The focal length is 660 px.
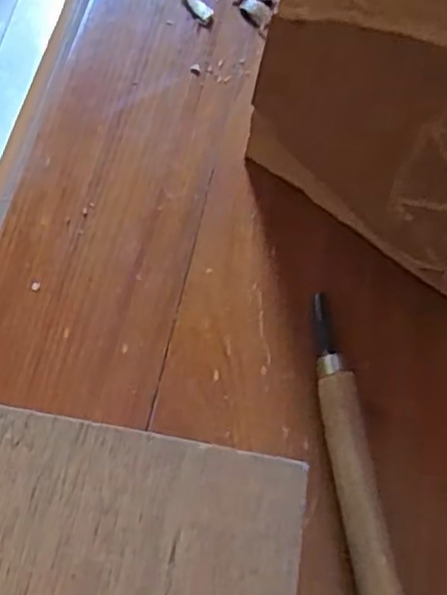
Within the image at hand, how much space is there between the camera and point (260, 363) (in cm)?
21.0

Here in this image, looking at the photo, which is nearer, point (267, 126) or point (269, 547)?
point (269, 547)

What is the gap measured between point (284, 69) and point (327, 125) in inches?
0.80

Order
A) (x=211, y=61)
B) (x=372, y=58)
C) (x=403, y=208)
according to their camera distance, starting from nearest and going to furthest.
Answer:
(x=372, y=58) < (x=403, y=208) < (x=211, y=61)

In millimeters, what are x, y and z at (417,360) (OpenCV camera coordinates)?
(57, 20, 214)

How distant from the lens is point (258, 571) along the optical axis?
0.14 m

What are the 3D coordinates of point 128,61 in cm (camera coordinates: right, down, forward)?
(-3.8, -9.0, 25.8)

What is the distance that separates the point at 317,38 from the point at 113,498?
129 millimetres

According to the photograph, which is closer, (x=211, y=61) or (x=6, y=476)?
(x=6, y=476)

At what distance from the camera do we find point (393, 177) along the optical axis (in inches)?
8.00

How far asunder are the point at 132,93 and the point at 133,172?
3.6cm

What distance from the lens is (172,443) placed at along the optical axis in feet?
0.49

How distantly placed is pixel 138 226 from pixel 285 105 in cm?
5.9

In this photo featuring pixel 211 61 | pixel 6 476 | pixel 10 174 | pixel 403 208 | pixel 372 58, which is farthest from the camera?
pixel 211 61

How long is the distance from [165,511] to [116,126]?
0.15 meters

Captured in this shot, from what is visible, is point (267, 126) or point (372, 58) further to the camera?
point (267, 126)

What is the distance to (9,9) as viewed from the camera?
4.028 ft

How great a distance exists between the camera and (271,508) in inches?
5.73

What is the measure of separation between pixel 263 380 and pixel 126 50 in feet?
0.46

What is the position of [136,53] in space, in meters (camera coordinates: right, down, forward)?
(-0.035, -0.093, 0.261)

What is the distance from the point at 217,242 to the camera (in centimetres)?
22.8

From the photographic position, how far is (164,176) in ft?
0.78

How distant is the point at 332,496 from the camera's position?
196 millimetres
